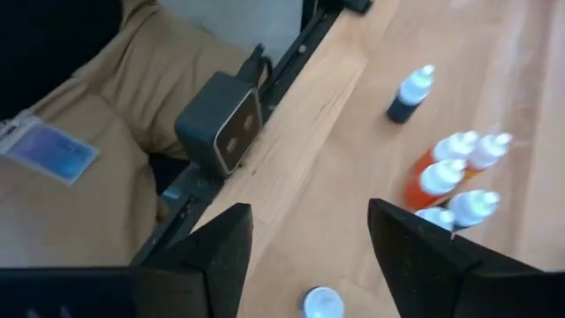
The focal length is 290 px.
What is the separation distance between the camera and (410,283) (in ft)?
0.254

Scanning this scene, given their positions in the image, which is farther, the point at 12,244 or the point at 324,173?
the point at 12,244

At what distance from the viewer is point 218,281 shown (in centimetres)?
6.7

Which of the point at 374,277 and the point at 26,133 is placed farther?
the point at 26,133

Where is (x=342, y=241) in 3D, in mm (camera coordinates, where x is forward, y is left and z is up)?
(176, -37, -50)

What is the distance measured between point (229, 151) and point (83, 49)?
1.508 feet

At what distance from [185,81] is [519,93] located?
1.581ft

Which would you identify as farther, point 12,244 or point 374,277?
point 12,244

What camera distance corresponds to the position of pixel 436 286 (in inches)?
2.62

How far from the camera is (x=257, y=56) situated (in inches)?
7.37

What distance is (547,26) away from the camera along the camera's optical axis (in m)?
0.275

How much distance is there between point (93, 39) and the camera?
0.481m

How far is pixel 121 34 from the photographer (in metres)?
0.513

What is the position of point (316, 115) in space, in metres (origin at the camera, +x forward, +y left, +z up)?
(0.216, -0.025, 0.034)

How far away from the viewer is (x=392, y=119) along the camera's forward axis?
0.712 feet

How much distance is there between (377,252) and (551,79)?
26.8 cm

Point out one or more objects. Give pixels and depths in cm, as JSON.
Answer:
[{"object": "white cap", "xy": [322, 303], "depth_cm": 12.3}]

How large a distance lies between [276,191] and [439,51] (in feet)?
0.644
